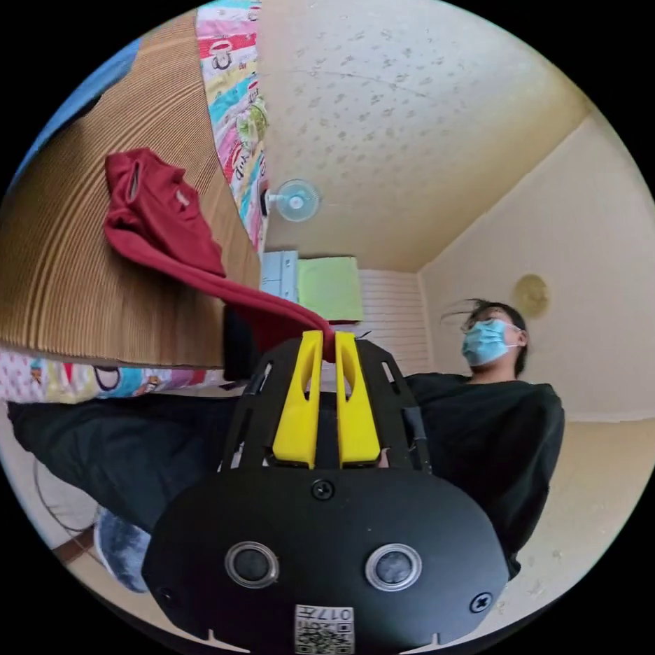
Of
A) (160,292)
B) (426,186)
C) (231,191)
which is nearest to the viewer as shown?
(160,292)

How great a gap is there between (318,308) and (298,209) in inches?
54.42

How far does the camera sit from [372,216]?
2.068m

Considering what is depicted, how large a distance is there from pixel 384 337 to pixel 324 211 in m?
2.188

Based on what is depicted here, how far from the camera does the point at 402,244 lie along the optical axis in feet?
8.657

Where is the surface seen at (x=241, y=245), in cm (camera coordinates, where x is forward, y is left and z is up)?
(102.9, 49.5, 47.3)

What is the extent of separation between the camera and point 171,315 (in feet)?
1.452

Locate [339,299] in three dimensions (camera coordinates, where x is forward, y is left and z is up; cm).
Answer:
(277.4, -16.2, 40.2)

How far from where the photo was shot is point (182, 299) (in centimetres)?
49.7

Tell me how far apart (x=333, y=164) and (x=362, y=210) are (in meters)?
0.713

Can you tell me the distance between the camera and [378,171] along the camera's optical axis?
142.2 cm

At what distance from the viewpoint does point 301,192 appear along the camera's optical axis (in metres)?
1.383

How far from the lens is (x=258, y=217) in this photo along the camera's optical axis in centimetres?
133.7

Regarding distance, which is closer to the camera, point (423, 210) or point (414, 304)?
point (423, 210)

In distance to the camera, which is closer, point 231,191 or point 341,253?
point 231,191

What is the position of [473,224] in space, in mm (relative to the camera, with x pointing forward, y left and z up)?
(2003, -1938, 1398)

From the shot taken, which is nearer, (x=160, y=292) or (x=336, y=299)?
(x=160, y=292)

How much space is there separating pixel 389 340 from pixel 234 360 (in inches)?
112.30

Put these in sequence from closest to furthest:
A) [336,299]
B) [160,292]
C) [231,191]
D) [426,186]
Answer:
[160,292] → [231,191] → [426,186] → [336,299]

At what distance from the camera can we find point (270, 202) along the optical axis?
151.7 cm

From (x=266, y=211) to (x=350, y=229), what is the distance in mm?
1207

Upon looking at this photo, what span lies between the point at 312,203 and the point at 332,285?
4.608ft

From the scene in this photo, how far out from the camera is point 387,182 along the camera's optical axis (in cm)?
155.0
